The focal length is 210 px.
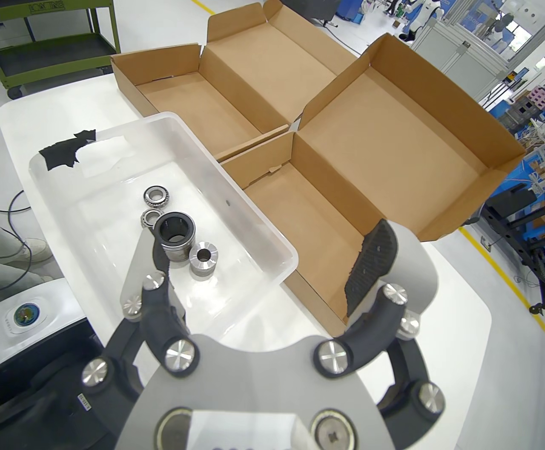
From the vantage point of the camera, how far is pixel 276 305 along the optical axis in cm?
31.1

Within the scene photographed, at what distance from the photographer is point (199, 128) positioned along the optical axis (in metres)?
0.429

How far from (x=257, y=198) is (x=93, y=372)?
343 millimetres

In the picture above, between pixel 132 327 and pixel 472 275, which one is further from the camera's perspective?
pixel 472 275

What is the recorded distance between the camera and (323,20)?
259.5 cm

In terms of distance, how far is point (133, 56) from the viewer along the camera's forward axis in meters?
0.391

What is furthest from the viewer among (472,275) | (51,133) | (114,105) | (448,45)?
(448,45)

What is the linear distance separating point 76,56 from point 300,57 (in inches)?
53.54

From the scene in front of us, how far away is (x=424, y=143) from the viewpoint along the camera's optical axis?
1.182ft

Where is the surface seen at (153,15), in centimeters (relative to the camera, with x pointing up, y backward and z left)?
(171.1, -162.4, 96.0)

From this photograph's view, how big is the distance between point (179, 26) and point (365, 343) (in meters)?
2.403

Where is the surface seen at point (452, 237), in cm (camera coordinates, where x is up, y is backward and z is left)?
(-17.0, -139.4, -136.5)

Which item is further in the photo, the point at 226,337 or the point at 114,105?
the point at 114,105

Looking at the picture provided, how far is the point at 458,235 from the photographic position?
4.657ft

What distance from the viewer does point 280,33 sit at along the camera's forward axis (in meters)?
0.511

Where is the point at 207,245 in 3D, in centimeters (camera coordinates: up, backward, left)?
(-4.2, -28.1, 8.0)

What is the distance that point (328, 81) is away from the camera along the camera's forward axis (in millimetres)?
472

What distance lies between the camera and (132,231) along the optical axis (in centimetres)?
30.9

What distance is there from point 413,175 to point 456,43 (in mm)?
2420

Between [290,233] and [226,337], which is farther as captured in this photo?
[290,233]

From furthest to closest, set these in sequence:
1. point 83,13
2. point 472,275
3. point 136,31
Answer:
1. point 136,31
2. point 472,275
3. point 83,13

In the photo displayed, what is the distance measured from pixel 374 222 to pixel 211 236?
303mm

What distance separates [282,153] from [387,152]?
20.0 cm
